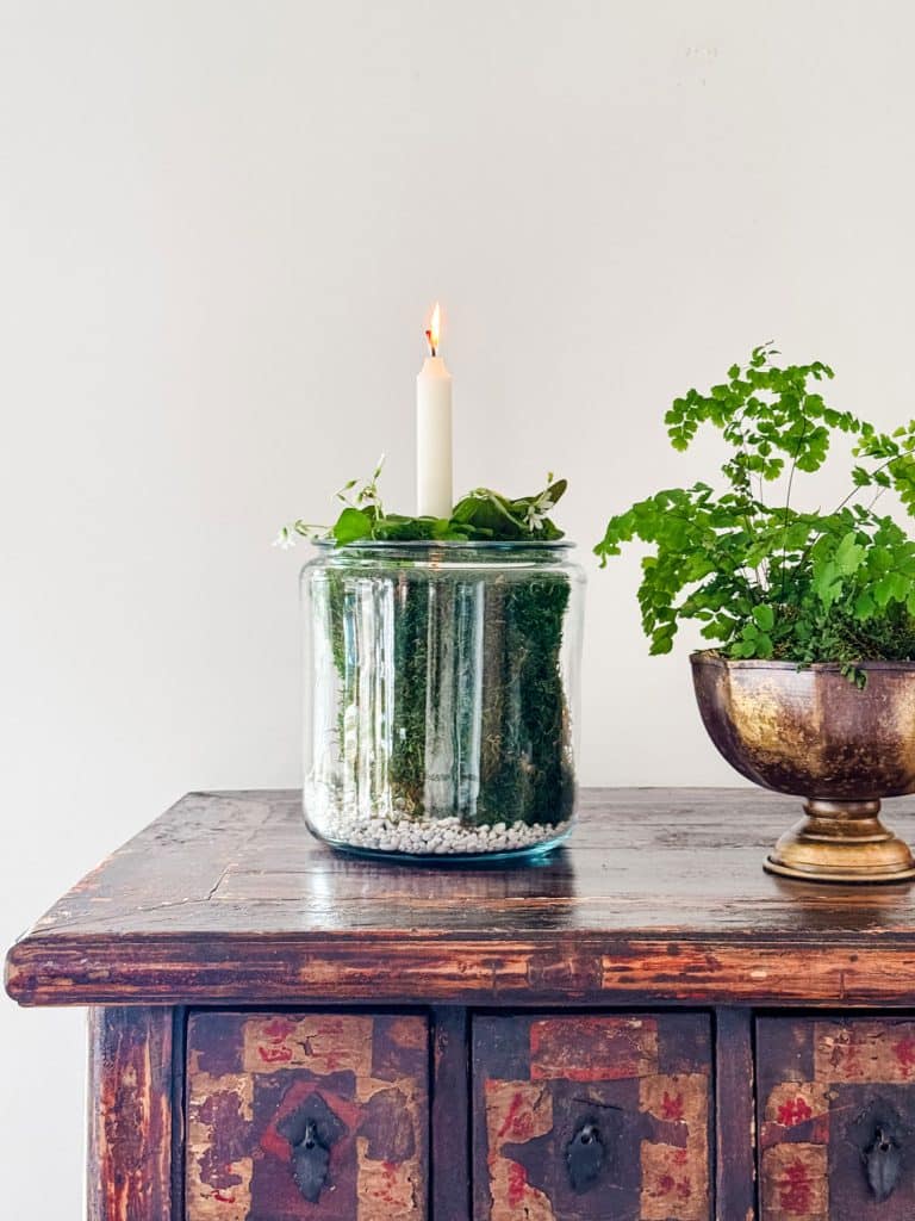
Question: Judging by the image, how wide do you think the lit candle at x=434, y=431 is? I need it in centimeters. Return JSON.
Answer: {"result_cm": 2}

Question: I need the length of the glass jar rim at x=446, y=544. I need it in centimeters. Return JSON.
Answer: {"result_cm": 17}

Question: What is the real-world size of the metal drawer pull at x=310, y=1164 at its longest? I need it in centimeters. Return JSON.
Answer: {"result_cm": 5}

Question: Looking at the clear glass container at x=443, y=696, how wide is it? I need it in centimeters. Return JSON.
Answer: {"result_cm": 17}

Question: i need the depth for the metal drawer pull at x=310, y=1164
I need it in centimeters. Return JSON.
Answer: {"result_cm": 109}

